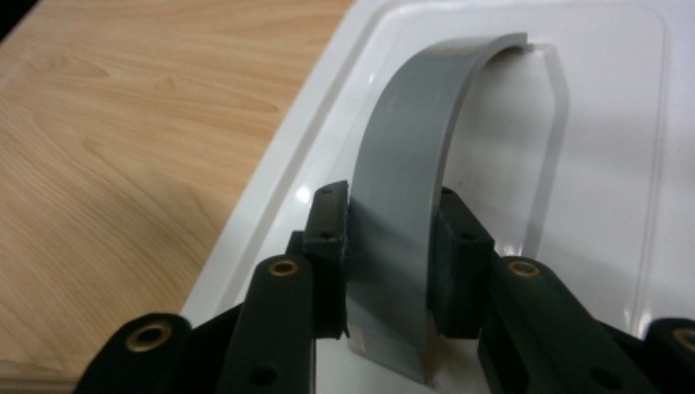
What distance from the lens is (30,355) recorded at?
0.177 m

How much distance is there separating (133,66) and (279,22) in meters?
0.124

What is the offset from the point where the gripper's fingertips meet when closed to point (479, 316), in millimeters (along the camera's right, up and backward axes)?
(20, -19, 35)

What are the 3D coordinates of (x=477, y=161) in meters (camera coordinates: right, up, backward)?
(0.050, 0.013, -0.137)

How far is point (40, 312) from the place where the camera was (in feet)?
0.614

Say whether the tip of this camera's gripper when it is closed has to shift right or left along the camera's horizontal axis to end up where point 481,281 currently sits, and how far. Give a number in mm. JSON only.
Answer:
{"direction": "right", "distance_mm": 19}

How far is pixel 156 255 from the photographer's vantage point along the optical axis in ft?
0.576

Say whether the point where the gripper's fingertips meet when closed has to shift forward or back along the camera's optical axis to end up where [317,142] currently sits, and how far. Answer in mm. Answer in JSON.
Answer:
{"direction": "forward", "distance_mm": 57}

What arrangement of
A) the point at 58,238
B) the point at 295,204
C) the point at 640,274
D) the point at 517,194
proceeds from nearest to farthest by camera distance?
the point at 640,274, the point at 517,194, the point at 295,204, the point at 58,238

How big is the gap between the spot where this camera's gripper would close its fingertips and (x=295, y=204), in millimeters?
56

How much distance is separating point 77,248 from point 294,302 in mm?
197

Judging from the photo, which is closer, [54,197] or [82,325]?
[82,325]

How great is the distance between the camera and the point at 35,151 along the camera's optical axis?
0.858 ft

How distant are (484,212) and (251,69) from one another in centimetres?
15.8

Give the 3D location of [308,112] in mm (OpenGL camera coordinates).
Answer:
(-19, 42, -179)

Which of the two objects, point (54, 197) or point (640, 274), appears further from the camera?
point (54, 197)

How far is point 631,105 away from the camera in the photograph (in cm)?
12.5

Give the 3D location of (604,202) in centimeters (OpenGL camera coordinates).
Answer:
(8.4, -0.2, -11.6)

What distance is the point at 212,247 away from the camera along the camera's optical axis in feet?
0.544

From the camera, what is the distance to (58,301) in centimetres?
18.6

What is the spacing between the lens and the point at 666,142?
0.382 ft

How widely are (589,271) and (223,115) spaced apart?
186mm

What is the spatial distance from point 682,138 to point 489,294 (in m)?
0.100

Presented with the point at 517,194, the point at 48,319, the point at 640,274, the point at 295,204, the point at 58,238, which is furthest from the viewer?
the point at 58,238

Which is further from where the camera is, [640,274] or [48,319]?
[48,319]

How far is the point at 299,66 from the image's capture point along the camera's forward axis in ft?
0.651
